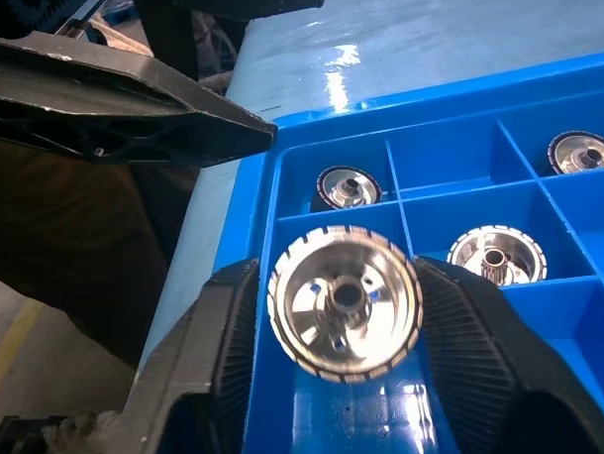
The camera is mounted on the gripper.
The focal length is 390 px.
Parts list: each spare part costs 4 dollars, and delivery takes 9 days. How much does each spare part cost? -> 4 dollars
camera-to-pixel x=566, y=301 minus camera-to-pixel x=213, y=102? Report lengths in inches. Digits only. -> 2
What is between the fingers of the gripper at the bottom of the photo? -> a round, shiny metal part
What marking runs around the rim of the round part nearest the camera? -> evenly spaced dark notches or lines
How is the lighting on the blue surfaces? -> Bright light leaves white, glossy reflections on the blue surfaces.
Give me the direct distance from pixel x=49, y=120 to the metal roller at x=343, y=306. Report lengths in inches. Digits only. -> 3
